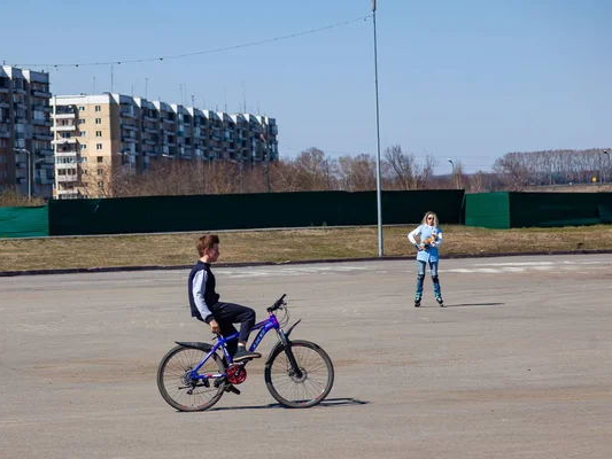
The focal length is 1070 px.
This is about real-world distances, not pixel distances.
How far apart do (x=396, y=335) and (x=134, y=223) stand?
35875 mm

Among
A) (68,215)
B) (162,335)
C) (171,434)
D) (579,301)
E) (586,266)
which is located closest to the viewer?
(171,434)

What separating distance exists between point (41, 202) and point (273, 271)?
39.3 meters

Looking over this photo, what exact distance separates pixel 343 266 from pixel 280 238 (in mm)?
12544

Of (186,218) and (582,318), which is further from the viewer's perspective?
(186,218)

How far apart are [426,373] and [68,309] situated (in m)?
11.7

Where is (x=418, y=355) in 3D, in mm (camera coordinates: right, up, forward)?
(1450, -1620, 13786)

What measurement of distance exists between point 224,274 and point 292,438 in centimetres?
2478

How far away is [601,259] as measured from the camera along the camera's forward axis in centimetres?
3689

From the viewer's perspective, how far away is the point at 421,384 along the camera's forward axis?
37.0 feet

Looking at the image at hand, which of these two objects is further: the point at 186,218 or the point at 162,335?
the point at 186,218

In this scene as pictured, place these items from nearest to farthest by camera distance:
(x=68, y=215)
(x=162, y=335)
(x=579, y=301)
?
(x=162, y=335)
(x=579, y=301)
(x=68, y=215)

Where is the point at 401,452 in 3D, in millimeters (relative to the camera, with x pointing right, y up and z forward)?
(702, -1645, 7881)

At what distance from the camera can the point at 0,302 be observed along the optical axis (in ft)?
80.0

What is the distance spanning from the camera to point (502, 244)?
4625 cm

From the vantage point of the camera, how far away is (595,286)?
24.8 metres

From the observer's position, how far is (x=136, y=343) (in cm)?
1574

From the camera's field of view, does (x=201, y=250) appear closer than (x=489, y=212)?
Yes

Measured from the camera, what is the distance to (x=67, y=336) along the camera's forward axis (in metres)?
16.9

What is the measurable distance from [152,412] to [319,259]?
30.8 meters

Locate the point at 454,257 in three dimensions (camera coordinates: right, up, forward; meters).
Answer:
(5.77, -1.10, 41.70)

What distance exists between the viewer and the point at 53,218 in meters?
50.0

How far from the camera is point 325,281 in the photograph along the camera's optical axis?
28840mm
